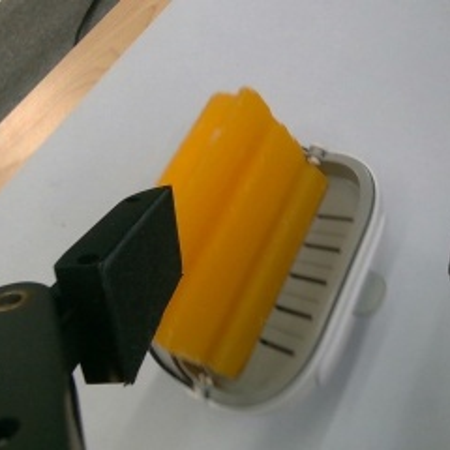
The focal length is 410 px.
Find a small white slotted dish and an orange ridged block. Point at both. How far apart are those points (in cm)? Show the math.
Small white slotted dish: pixel (334, 285), depth ≈ 18.5 cm
Orange ridged block: pixel (242, 179), depth ≈ 18.6 cm
Offset in the image plane ≈ 6.4 cm
Depth offset = 18.6 − 18.5 = 0.1 cm
Straight-line distance = √(offset in the image plane² + depth offset²) = √(6.4² + 0.1²) = 6.4 cm
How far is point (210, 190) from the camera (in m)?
0.179
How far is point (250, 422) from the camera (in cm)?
20.2
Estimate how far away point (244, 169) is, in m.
0.187
